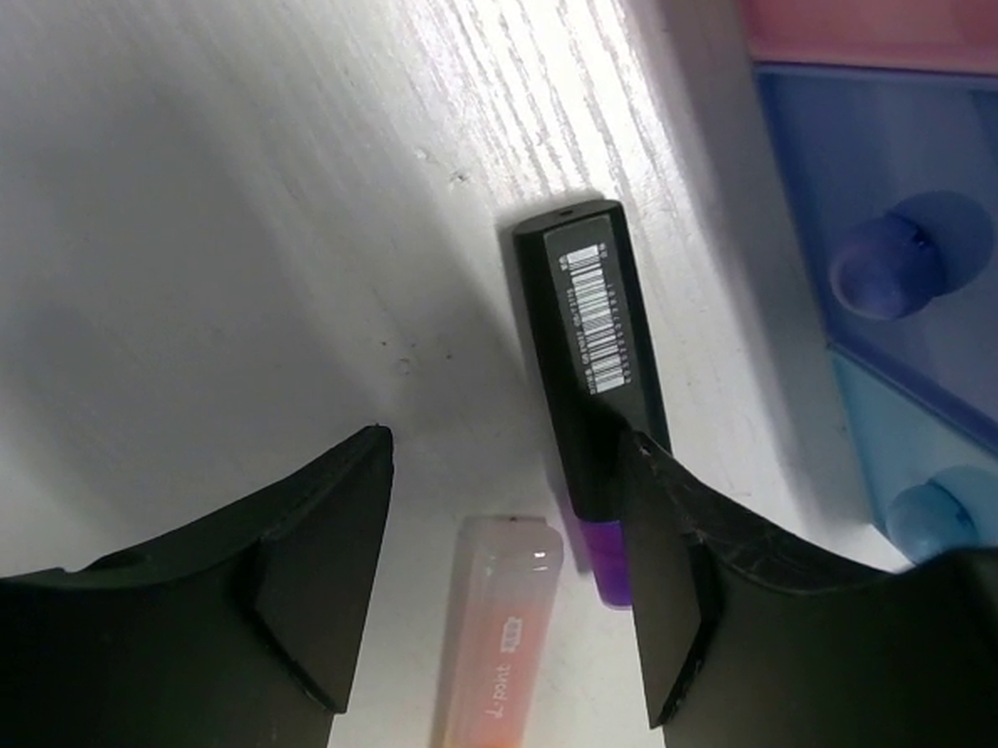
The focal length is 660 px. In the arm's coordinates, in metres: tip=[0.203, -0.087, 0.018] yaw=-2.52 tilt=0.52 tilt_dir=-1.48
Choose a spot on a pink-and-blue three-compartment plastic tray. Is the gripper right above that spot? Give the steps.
Pink-and-blue three-compartment plastic tray: at (940, 178)
Spot straight below the gripper: (490, 421)
Error right in the picture: about 0.063 m
Error up in the picture: about 0.062 m
Picture right, in the arm's axes = (cos(yaw), sin(yaw)) = (cos(-2.52), sin(-2.52)) = (-0.813, -0.582)
Picture up, in the arm's axes = (-sin(yaw), cos(yaw)) = (0.582, -0.813)
Move = error right * picture right + error up * picture up = 0.063 * (-0.813, -0.582) + 0.062 * (0.582, -0.813) = (-0.015, -0.087) m
New position = tip + move = (0.203, -0.087) + (-0.015, -0.087) = (0.188, -0.174) m
Distance to move = sqrt((-0.015)^2 + (-0.087)^2) = 0.088 m
Lined up (within 0.02 m)? 0.088 >= 0.02, so no
